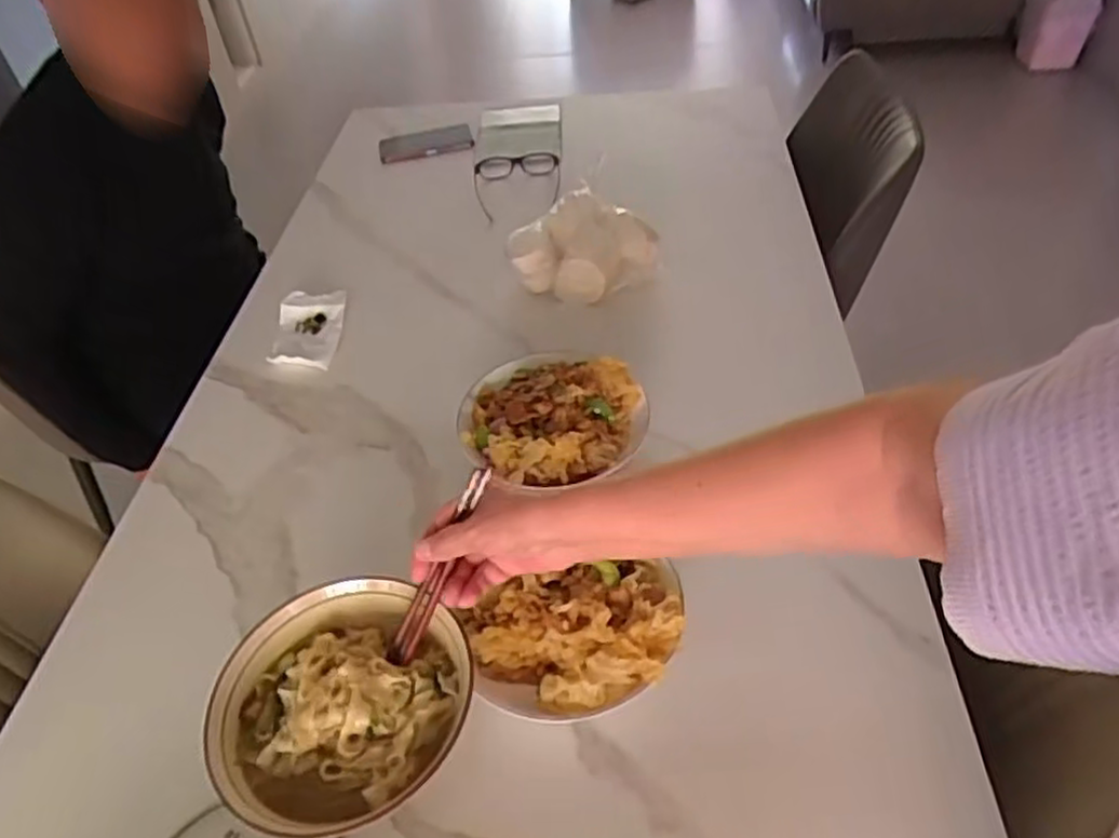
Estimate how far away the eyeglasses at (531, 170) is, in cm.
124.5
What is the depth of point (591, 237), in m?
0.97
